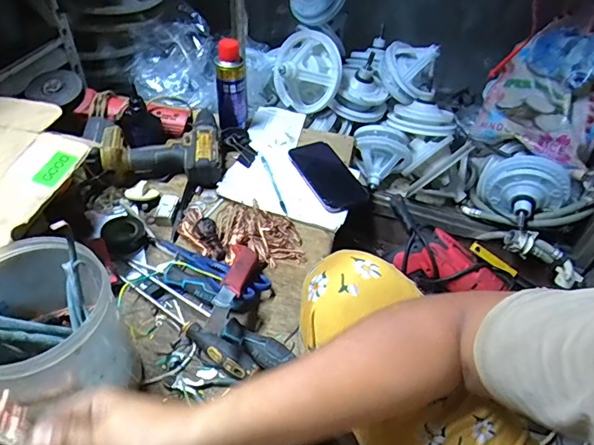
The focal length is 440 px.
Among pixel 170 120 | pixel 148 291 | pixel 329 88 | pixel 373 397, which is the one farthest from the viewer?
pixel 329 88

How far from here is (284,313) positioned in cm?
59.2

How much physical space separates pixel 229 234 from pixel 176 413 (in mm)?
386

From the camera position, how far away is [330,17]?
1.001 meters

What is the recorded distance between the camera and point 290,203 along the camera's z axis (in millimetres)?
728

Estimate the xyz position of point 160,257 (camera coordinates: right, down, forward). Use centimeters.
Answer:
(-19.6, 5.0, 64.1)

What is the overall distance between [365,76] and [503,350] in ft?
2.512

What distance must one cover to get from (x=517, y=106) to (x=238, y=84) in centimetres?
54.9

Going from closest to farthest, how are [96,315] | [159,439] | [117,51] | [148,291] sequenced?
[159,439] < [96,315] < [148,291] < [117,51]

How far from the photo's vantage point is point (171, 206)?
2.269ft

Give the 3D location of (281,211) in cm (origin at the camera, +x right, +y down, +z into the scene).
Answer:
(-2.4, -1.8, 70.7)

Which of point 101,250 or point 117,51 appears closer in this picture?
point 101,250

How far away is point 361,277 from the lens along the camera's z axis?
16.75 inches

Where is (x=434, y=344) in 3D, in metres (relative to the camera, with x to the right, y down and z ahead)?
(0.107, 0.095, 0.345)

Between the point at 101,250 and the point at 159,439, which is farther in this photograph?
the point at 101,250

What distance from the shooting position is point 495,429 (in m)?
0.411

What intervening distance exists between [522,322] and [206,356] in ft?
1.211

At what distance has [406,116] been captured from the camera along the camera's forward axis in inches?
36.90

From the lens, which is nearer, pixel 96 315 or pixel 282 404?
pixel 282 404

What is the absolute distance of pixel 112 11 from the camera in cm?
98.4

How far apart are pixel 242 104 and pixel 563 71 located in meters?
0.590

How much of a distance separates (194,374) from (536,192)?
2.235 feet

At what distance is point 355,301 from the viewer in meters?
0.416
